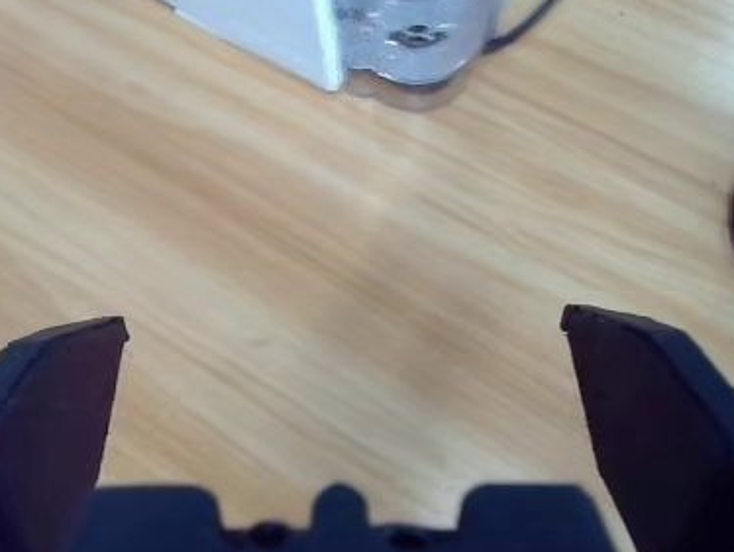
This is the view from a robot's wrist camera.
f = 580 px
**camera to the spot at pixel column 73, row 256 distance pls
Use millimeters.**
350

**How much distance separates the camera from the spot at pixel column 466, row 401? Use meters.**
0.310

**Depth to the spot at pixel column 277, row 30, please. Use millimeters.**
345

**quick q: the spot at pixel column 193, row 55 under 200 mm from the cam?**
no

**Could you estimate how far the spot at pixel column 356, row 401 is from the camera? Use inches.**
12.3

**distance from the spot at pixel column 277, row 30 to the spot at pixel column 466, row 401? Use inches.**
9.1

